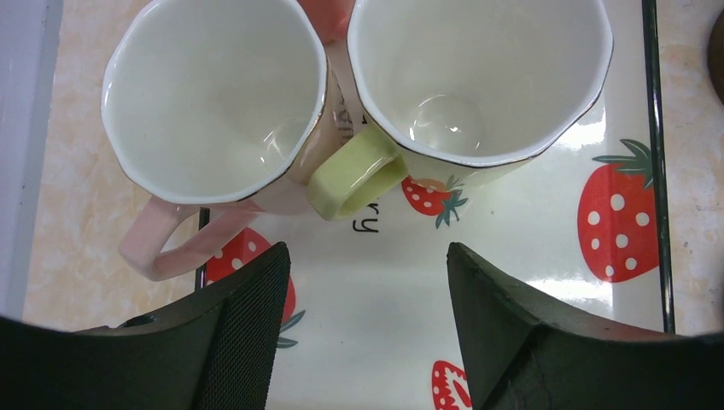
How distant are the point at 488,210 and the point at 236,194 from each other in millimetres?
152

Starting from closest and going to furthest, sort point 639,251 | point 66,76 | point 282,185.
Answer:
point 282,185, point 639,251, point 66,76

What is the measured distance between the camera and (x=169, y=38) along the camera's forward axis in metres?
0.136

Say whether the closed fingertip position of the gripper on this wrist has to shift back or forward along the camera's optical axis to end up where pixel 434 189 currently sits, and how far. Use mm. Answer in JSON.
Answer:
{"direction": "forward", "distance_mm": 69}

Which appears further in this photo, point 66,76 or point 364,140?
point 66,76

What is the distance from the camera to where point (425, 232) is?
0.224 metres

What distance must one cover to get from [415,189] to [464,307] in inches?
4.49

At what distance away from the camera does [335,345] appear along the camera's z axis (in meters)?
0.223

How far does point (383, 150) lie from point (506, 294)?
0.207 ft

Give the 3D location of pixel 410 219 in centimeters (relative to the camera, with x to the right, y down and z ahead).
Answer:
(2.6, 0.9, 22.6)

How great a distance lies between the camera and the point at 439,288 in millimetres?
219

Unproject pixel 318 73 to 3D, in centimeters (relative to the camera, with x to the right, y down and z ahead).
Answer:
(-1.7, -4.4, 12.4)

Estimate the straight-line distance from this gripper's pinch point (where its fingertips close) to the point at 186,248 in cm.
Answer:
8.7

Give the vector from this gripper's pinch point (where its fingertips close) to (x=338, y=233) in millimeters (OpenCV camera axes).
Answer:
(-18, -2, 81)

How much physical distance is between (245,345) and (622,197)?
216mm

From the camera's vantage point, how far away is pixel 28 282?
0.260 meters

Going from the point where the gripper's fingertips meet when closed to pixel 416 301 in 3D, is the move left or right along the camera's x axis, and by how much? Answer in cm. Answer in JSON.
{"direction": "right", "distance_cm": 2.9}

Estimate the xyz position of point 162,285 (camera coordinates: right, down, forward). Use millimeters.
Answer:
(-138, 54, 245)

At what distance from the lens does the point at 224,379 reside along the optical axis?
0.267ft

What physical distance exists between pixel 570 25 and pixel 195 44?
13.5cm

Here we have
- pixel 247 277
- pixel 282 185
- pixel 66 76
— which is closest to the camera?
pixel 247 277

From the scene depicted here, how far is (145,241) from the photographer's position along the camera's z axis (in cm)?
14.0

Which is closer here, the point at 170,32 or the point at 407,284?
the point at 170,32

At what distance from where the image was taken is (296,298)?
0.752 ft

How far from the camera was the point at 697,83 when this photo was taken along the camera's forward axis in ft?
0.708

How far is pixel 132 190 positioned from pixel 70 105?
3.38 inches
